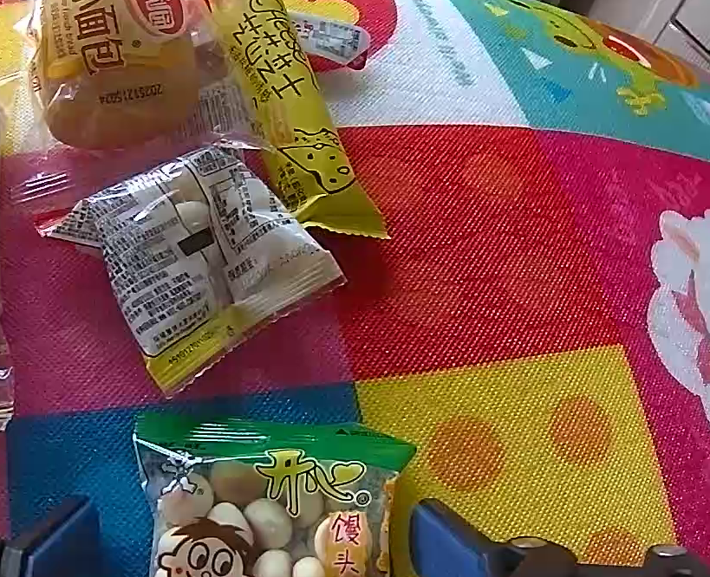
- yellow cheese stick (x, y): (283, 89)
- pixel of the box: No box in view
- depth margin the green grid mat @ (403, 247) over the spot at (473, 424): Not visible
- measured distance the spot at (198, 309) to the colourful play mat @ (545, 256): 0.131 metres
